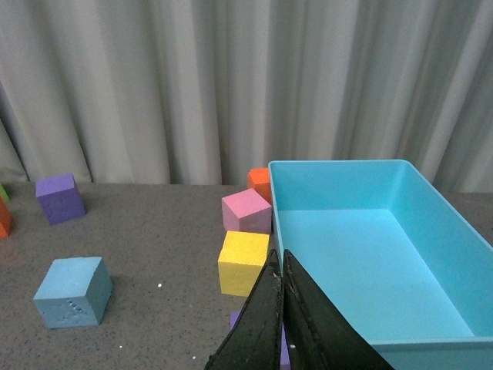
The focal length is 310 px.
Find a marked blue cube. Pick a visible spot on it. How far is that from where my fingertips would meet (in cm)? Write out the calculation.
Where the fingertips would meet: at (270, 257), depth ≈ 10.0 cm
Marked blue cube: at (74, 292), depth ≈ 34.5 cm
Forward = object depth − fingertip depth = 34.5 − 10.0 = 24.5 cm
Right of the fingertips ≈ -20.4 cm
Down from the fingertips ≈ 9.5 cm
Straight-line distance = √(forward² + right² + down²) = √(24.5² + (-20.4)² + 9.5²) = 33.3 cm
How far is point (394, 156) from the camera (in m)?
0.635
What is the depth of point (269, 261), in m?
0.091
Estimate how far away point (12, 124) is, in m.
0.615
